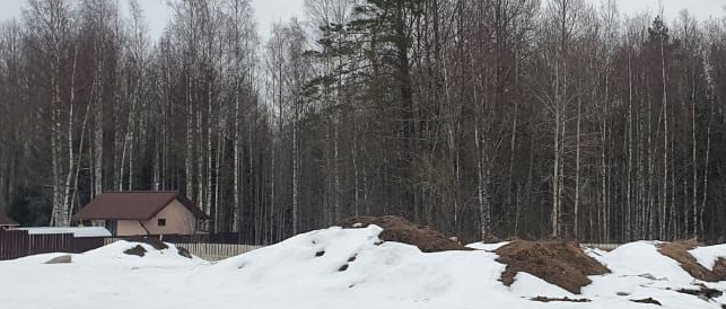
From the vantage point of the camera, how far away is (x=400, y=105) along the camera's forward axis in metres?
40.0

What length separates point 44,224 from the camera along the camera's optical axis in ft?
194

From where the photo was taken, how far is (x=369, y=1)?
133ft

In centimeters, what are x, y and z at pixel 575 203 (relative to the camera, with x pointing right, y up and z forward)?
(864, -202, 3813)

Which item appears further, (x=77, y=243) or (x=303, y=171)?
(x=303, y=171)

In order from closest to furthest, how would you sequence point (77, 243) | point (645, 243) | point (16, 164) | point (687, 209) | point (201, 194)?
point (645, 243) < point (77, 243) < point (687, 209) < point (201, 194) < point (16, 164)

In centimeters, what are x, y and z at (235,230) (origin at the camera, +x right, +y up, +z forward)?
(-707, -424, 5490)

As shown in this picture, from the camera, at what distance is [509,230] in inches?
1578

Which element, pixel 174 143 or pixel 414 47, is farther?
pixel 174 143

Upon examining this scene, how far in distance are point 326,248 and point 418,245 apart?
78.1 inches

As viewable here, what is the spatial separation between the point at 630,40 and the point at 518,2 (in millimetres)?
8455

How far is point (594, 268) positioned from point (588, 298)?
6.93 ft

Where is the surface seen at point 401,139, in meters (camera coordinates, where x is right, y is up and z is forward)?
(1.62, 0.64, 39.69)

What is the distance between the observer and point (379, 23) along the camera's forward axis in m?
40.1

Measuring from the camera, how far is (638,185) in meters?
42.7

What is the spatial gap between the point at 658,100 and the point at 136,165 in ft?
99.0

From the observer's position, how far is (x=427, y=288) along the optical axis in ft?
55.0

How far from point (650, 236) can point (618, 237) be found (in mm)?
2018

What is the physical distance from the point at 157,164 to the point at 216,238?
16466 mm

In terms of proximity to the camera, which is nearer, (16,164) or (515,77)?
(515,77)

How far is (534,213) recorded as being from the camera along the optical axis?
41.8 metres

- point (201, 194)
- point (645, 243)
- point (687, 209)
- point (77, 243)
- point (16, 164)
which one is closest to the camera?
point (645, 243)

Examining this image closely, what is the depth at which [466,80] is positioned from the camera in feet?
124
